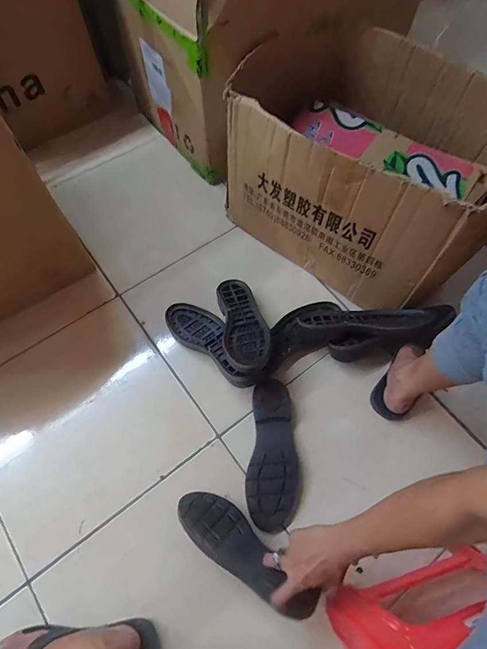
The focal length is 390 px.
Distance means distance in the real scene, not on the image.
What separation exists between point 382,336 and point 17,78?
1101 mm

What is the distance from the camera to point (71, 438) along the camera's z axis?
0.759 meters

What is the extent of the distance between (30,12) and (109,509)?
1.141 m

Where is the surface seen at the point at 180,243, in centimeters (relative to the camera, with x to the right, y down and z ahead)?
(-17.1, -21.9, 103.8)

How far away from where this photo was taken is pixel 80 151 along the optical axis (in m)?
1.161

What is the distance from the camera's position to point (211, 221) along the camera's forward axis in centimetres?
103.5

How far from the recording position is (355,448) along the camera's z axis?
0.782 metres

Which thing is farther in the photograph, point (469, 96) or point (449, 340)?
point (469, 96)

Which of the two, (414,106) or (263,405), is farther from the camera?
(414,106)

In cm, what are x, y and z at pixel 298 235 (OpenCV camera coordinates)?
(12.1, -19.7, 85.3)

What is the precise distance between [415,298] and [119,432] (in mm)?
662

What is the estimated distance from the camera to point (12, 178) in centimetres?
90.1

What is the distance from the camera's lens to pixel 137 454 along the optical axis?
2.470 ft

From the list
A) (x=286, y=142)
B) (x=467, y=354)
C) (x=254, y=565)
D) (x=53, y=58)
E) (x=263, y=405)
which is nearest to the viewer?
(x=467, y=354)

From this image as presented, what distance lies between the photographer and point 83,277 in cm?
93.5

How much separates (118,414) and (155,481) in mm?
151

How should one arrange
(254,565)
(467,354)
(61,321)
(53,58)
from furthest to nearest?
(53,58)
(61,321)
(254,565)
(467,354)

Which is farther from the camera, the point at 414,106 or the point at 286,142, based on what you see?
the point at 414,106

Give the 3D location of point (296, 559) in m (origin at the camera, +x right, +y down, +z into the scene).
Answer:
(0.073, 0.326, 0.535)

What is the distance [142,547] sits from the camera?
681 millimetres

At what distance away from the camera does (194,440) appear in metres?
0.769

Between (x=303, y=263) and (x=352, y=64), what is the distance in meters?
0.567

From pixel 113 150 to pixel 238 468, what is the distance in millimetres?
1001
